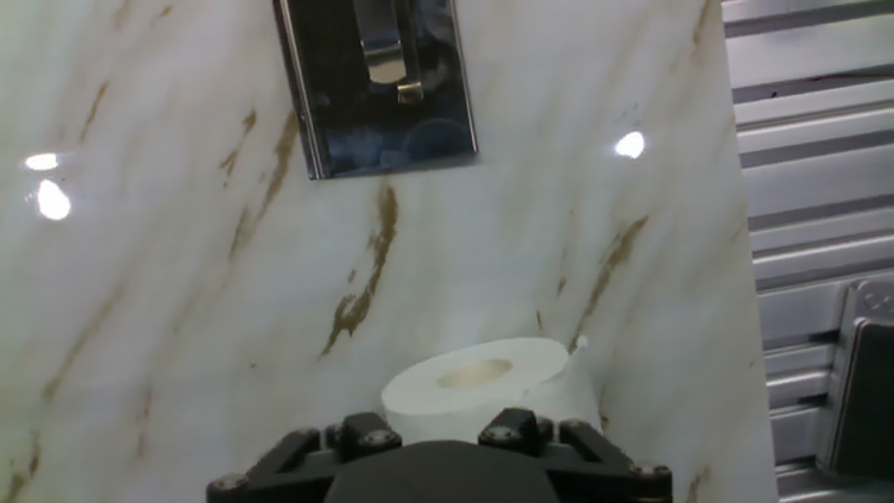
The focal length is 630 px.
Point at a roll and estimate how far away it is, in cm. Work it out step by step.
Position in the image: (444, 397)
Edge pixels: (383, 403), (589, 379)
Size in the image = √((589 - 383)² + (403 - 379)²) = 207 px
Actual size ≈ 10.9 cm
Distance from the camera = focal length × actual size / size in the image = 630 × 10.9 / 207 = 33.2 cm
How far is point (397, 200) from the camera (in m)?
0.380
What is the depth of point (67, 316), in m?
0.374
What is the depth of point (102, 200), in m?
0.369
